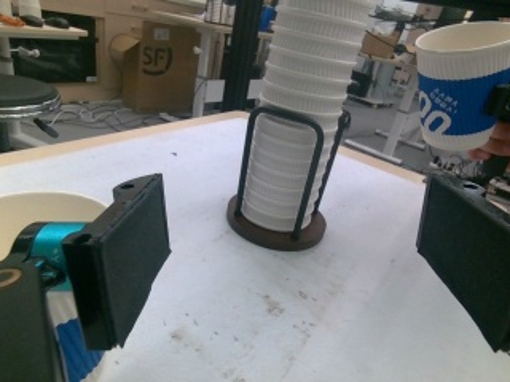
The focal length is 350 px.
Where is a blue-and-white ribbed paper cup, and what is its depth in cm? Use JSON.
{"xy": [467, 51], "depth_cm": 25.1}
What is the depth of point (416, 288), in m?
0.321
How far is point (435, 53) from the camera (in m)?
0.265
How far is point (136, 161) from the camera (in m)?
0.448
